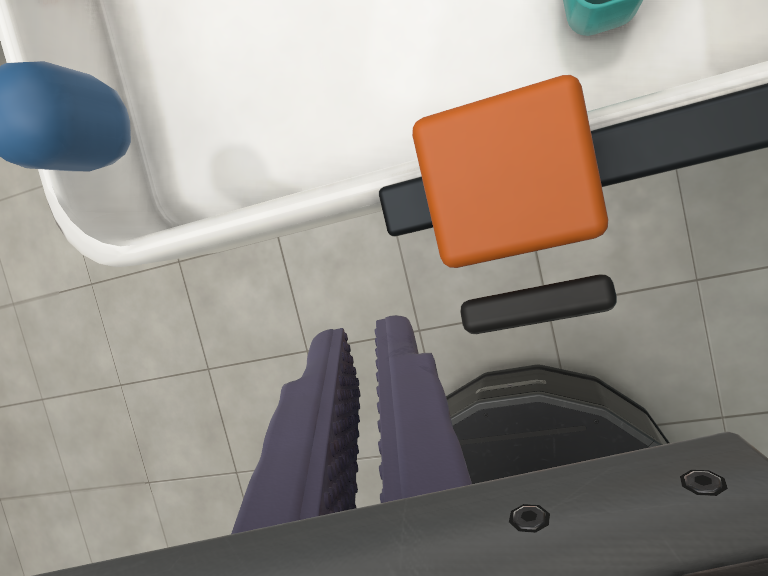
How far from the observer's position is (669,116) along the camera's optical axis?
1.024 ft

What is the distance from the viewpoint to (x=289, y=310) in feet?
4.512

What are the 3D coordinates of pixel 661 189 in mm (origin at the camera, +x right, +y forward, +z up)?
(569, 1108, 202)

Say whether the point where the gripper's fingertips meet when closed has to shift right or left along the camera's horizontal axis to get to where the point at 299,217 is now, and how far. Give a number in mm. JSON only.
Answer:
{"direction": "left", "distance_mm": 58}

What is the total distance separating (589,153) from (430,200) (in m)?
0.084

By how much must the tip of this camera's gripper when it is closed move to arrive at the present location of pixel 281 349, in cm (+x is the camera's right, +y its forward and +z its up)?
(-26.0, 121.4, -13.6)

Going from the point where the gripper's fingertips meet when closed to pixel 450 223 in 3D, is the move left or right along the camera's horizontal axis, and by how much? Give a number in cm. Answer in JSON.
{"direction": "right", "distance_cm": 4.2}

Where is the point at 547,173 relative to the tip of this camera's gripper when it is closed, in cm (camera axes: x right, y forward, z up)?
(8.9, 9.2, 8.1)

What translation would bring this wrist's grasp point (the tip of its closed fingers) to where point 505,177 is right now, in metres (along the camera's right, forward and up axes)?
(0.069, 0.098, 0.081)

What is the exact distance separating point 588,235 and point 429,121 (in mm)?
102

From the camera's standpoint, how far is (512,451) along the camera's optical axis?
101.7 cm

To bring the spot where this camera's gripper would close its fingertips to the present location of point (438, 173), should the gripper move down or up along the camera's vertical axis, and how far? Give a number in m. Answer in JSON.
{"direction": "up", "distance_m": 0.085}

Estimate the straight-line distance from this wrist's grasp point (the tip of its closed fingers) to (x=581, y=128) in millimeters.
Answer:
169

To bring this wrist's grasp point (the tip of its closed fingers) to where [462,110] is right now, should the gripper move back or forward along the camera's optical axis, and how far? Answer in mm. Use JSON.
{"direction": "forward", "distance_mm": 99}

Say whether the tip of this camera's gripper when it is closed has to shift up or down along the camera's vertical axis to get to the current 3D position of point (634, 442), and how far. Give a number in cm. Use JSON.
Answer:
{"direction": "down", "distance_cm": 25.0}

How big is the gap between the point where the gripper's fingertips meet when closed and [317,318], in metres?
1.186

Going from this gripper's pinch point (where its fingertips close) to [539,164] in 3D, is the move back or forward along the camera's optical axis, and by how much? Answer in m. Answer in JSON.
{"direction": "forward", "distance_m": 0.092}

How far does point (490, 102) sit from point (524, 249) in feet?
0.257

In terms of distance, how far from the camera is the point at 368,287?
1.309 metres

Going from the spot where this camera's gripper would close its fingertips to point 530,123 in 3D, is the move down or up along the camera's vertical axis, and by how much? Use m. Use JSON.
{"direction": "up", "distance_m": 0.107}
